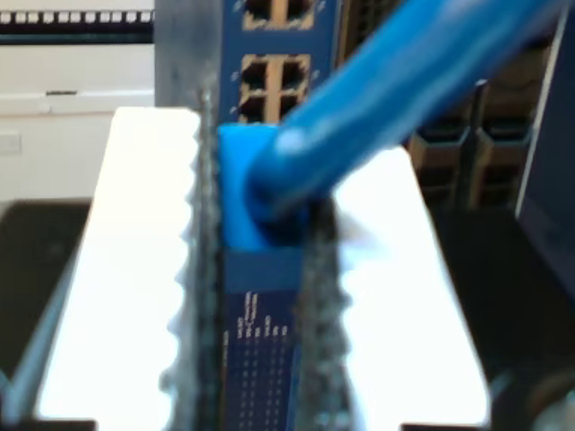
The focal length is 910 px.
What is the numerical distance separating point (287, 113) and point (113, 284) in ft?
0.977

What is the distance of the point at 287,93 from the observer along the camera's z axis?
0.370 m

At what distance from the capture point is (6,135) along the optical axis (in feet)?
11.121

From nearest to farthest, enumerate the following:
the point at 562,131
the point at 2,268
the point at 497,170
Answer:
the point at 2,268, the point at 497,170, the point at 562,131

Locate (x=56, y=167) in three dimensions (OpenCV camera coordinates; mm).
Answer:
(-863, -180, 3419)

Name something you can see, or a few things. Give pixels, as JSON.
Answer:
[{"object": "cable", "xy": [475, 11]}, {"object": "blue plug", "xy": [252, 207]}]

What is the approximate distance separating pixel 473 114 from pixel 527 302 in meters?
0.313

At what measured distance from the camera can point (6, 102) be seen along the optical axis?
3.356 m

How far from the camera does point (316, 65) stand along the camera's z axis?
0.366 metres

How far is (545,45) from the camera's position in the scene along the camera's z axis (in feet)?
1.243

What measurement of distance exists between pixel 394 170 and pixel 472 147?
0.299 m

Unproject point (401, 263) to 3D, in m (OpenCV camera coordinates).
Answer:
(0.011, 0.005, 0.087)

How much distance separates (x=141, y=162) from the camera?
101 millimetres

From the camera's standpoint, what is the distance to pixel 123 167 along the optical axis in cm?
10.0

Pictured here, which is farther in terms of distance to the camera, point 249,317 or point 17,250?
point 249,317

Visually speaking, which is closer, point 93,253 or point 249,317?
point 93,253

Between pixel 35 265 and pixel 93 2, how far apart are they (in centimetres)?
297.0

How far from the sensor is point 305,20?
13.94 inches
